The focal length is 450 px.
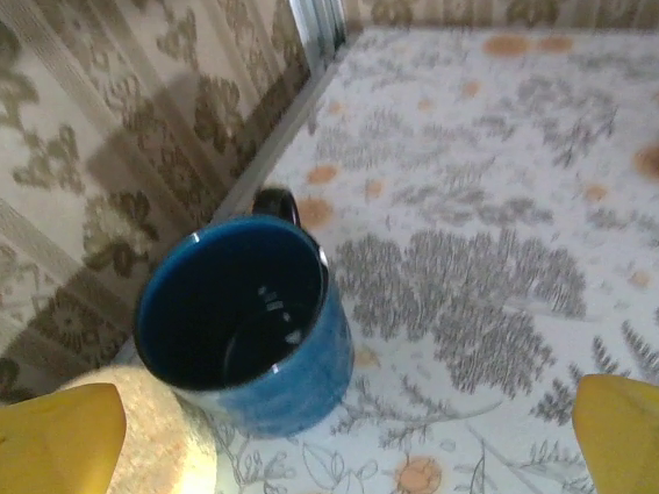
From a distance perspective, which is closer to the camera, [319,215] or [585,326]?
[585,326]

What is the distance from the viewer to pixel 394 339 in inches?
10.28

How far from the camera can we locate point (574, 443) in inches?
8.24

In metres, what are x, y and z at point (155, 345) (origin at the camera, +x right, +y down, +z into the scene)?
(-0.078, 0.044, 0.204)

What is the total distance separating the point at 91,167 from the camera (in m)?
0.309

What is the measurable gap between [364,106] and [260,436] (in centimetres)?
28.2

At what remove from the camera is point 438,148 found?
1.131 ft

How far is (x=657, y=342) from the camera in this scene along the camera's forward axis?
0.226 metres

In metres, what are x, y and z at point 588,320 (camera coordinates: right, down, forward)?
(0.140, 0.040, 0.241)

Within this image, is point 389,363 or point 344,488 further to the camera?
point 389,363

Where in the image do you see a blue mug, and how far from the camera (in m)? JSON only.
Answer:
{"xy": [248, 324], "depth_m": 0.276}

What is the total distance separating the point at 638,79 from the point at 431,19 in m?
0.209

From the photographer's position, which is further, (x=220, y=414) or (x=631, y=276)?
(x=631, y=276)

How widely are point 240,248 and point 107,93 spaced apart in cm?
16.7

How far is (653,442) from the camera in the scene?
7.1 centimetres

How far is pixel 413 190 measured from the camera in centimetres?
32.6

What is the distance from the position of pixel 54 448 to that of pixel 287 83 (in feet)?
1.543

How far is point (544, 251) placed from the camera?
0.271 metres
